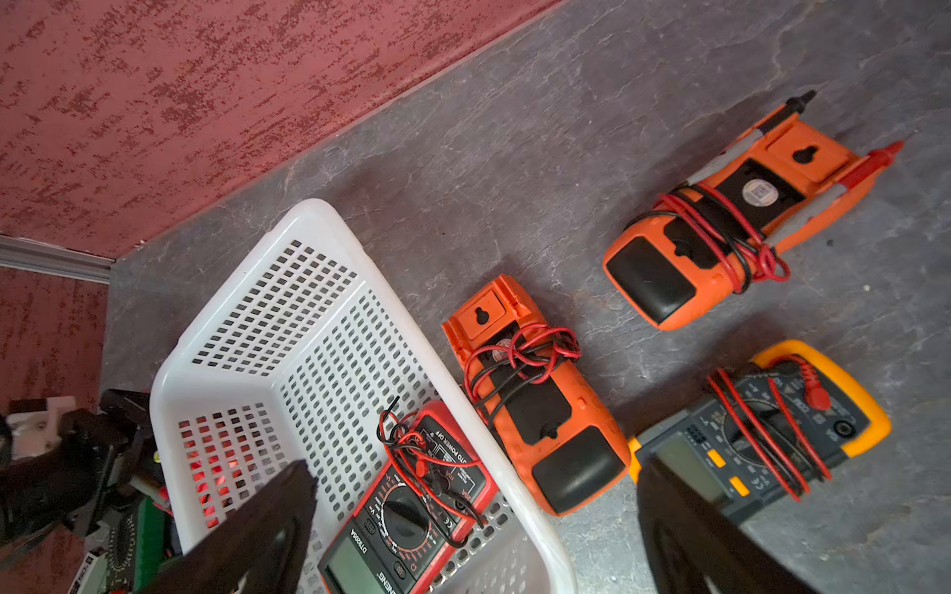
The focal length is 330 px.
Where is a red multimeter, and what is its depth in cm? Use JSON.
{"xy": [391, 549], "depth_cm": 27.6}
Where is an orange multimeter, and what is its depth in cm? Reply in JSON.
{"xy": [559, 436], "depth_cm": 23.3}
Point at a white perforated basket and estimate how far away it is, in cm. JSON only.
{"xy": [302, 349], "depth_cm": 39.7}
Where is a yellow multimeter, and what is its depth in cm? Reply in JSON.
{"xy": [731, 444], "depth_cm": 21.5}
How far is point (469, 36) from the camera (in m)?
0.408
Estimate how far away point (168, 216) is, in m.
0.564
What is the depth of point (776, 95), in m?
0.276
